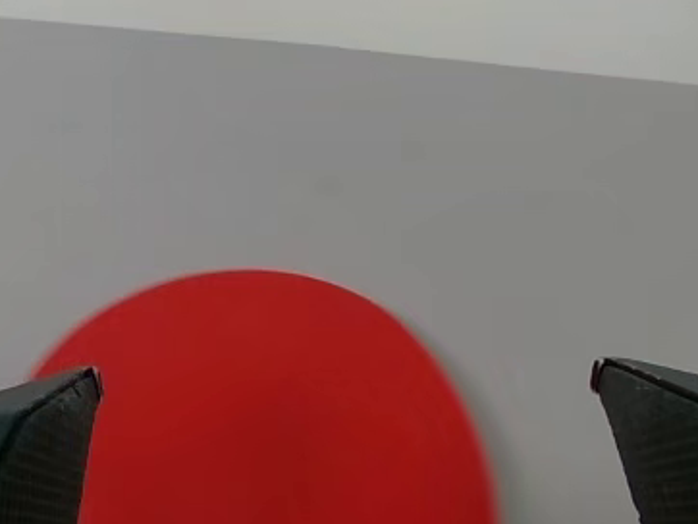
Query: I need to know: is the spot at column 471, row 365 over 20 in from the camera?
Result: No
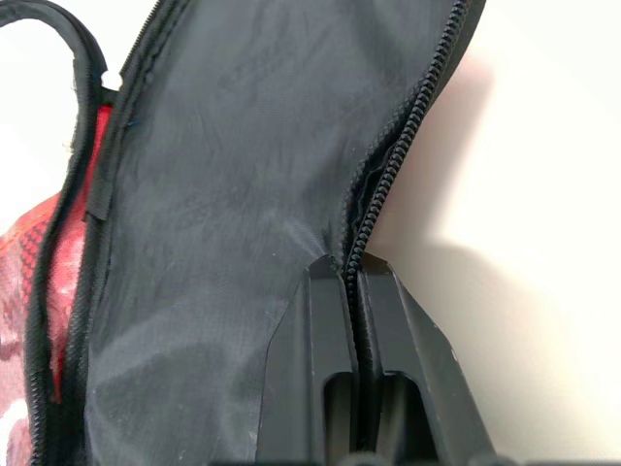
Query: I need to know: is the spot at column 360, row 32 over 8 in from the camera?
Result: No
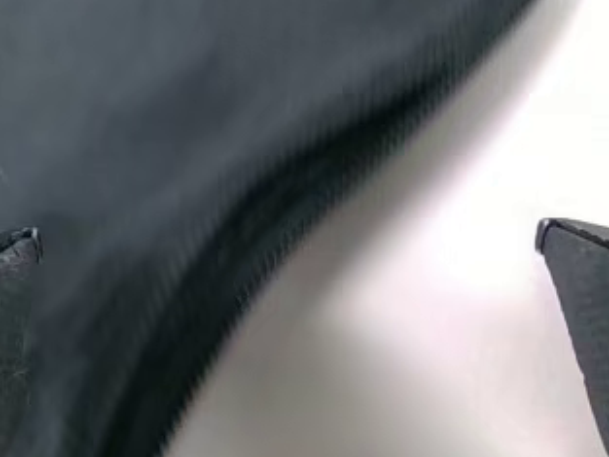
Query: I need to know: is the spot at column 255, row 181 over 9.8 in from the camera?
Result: No
